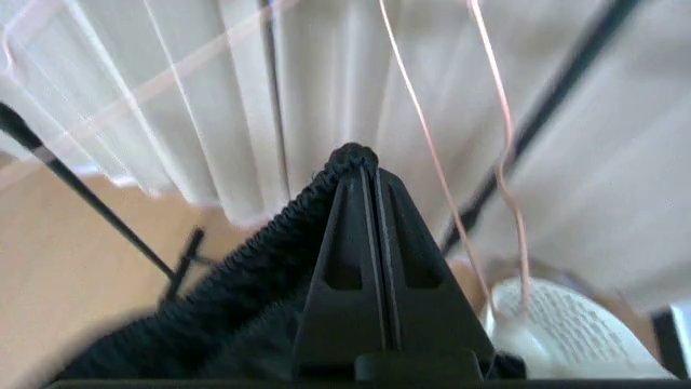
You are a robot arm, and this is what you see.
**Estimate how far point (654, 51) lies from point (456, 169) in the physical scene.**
45.6 cm

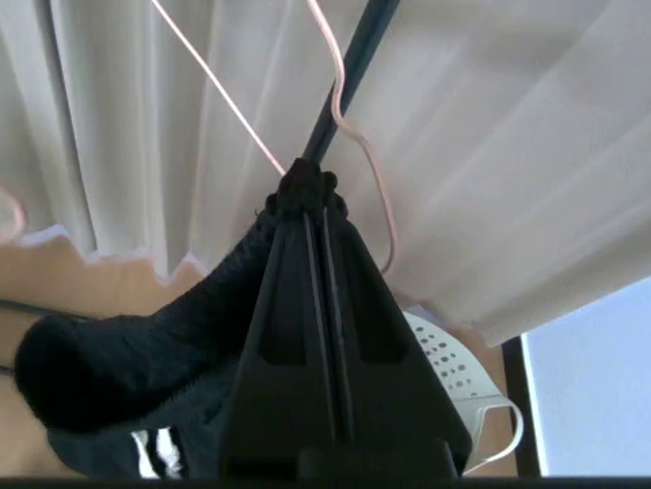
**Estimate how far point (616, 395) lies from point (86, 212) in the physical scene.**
133.3 cm

